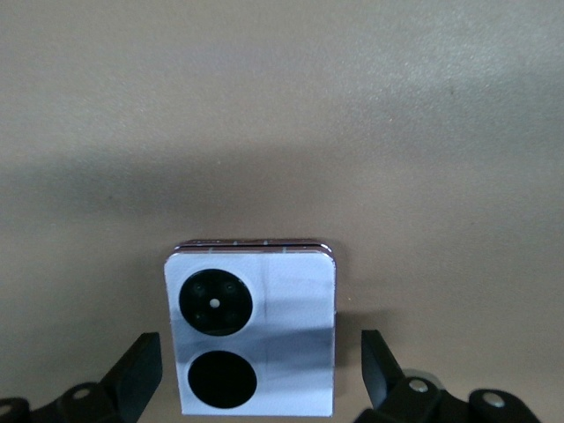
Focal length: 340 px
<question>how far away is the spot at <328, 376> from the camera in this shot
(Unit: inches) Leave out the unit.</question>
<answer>5.8</answer>
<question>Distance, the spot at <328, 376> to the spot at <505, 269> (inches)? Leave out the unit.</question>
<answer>3.6</answer>
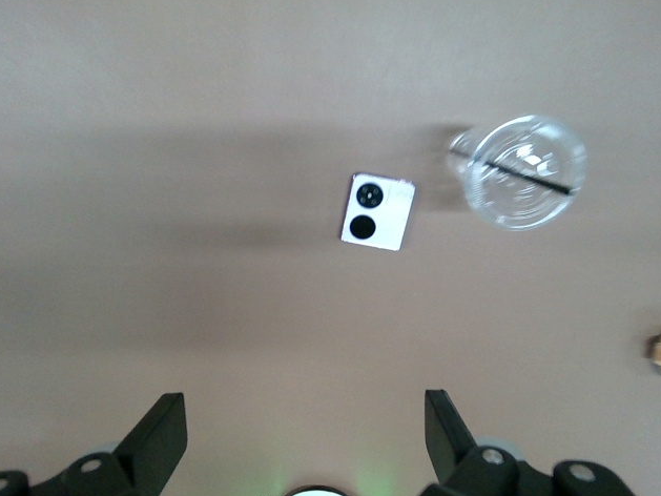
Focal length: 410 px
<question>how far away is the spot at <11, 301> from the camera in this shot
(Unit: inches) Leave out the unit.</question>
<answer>21.8</answer>
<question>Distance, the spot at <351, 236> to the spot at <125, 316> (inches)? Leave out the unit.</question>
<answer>13.0</answer>
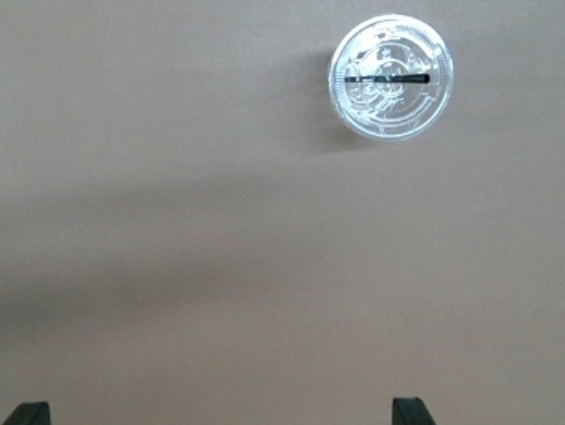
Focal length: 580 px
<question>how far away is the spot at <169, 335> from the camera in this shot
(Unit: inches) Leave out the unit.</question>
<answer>25.3</answer>
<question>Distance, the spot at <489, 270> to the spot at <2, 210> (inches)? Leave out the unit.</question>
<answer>20.8</answer>
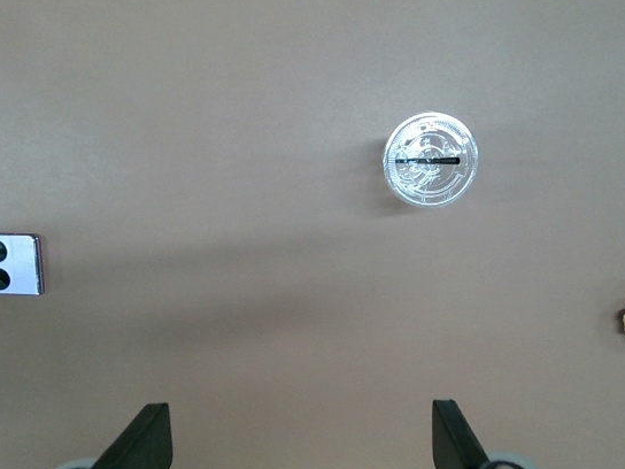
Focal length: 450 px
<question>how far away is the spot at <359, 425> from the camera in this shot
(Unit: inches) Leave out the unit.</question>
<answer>25.7</answer>
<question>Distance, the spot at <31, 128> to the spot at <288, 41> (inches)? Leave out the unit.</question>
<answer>14.4</answer>
